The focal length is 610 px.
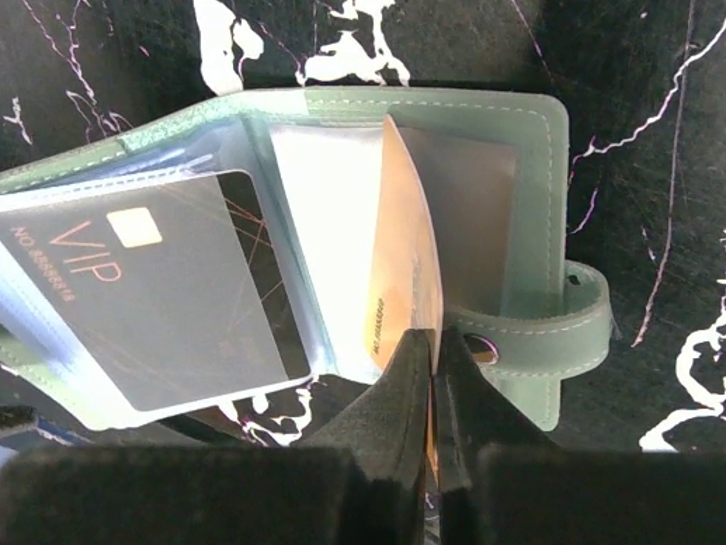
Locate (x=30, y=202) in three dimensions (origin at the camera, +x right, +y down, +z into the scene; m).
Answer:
(-0.072, -0.015, 0.142)

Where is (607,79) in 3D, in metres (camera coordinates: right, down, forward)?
(0.046, -0.037, 0.110)

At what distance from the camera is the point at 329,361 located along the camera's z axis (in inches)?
7.65

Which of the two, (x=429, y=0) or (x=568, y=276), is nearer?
(x=429, y=0)

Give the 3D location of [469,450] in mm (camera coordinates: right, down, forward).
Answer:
(13, 22, 75)

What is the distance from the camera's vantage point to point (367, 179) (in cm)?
14.6

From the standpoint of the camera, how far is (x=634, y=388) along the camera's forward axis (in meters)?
0.159

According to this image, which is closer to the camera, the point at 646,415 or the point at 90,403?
the point at 646,415

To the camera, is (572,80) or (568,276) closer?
(572,80)

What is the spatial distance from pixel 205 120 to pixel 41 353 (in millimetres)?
77

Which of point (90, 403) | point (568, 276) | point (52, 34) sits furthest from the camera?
point (90, 403)

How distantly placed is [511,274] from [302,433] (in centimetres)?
14.2

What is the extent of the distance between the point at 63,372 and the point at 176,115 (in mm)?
80

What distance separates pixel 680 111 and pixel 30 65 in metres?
0.165

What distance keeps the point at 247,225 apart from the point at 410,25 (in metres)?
0.065

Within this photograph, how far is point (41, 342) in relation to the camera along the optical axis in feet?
0.553

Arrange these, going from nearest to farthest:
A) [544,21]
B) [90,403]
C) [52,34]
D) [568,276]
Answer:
[544,21], [568,276], [52,34], [90,403]

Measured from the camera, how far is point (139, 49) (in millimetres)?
155

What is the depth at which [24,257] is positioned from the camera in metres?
0.150

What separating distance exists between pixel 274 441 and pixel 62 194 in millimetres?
158

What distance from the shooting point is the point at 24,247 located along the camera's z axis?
0.488 feet

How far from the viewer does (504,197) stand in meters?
0.132

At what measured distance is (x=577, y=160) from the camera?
12.3 cm
